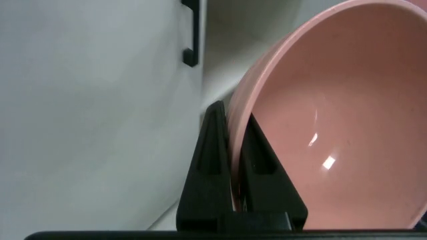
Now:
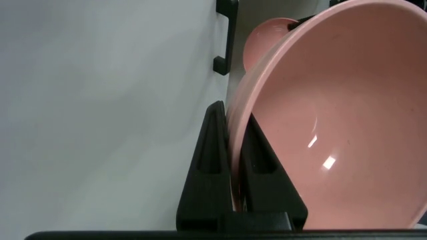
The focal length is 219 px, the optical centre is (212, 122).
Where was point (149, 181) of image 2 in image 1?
[119, 173]
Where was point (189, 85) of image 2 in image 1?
[156, 77]
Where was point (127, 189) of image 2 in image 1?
[94, 180]
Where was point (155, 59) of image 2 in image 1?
[112, 49]
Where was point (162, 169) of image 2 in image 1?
[133, 161]
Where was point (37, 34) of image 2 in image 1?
out of view
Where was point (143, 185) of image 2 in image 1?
[112, 177]
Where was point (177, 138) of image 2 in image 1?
[147, 131]
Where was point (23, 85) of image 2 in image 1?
out of view
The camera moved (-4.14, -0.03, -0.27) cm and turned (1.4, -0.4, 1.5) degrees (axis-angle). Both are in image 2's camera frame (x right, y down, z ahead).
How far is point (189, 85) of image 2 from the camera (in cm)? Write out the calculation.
Match in image 1: (156, 77)
Lens distortion: small
Corrected for the turn = (156, 77) rotated by (-1.4, 0.4, -1.5) degrees = (157, 84)
Disparity in x = 157 − 189 = -32 px
Pixels from centre = 157 − 212 = -55 px
Depth = (focal length × move right − pixels from centre × move ahead) / disparity = (219 × (-4.14) − (-55) × (-0.27)) / (-32) = (-906.66 − 14.85) / (-32) = -921.51 / (-32) = 28.8 cm
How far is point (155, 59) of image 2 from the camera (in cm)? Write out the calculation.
Match in image 1: (112, 49)
Lens distortion: small
Corrected for the turn = (112, 49) rotated by (-1.4, 0.4, -1.5) degrees = (113, 58)
Disparity in x = 113 − 155 = -42 px
Pixels from centre = 113 − 212 = -99 px
Depth = (focal length × move right − pixels from centre × move ahead) / disparity = (219 × (-4.14) − (-99) × (-0.27)) / (-42) = (-906.66 − 26.73) / (-42) = -933.39 / (-42) = 22.2 cm
